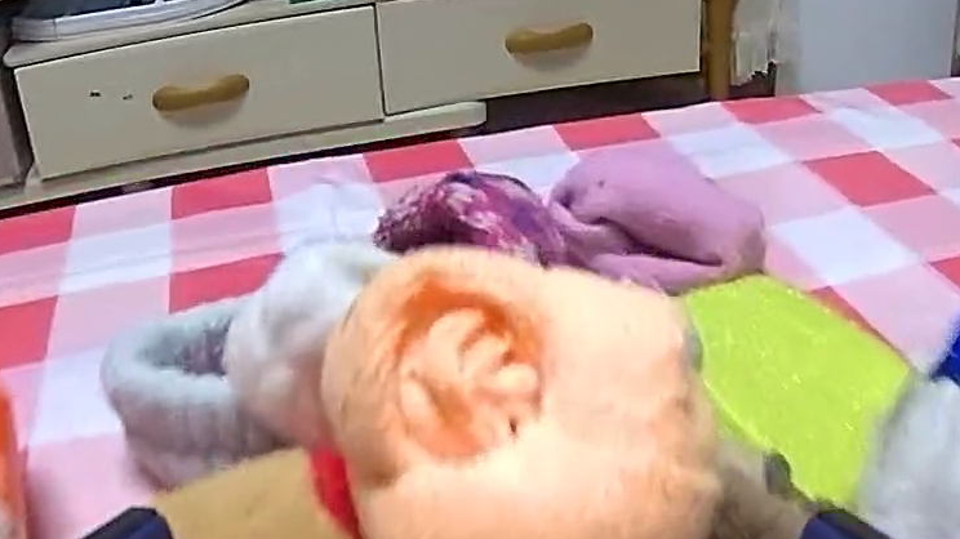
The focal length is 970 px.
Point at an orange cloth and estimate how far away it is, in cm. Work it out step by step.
Pixel: (521, 422)
Endpoints: (361, 531), (717, 486)
Size in the image = sqrt((717 - 361)^2 + (531 - 486)^2) = 359 px
True size: about 6.6 cm
Depth = focal length * true size / size in the image = 970 * 6.6 / 359 = 17.8 cm
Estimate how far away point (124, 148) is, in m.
1.326
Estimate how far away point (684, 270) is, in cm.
36.9
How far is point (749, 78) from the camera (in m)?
1.538
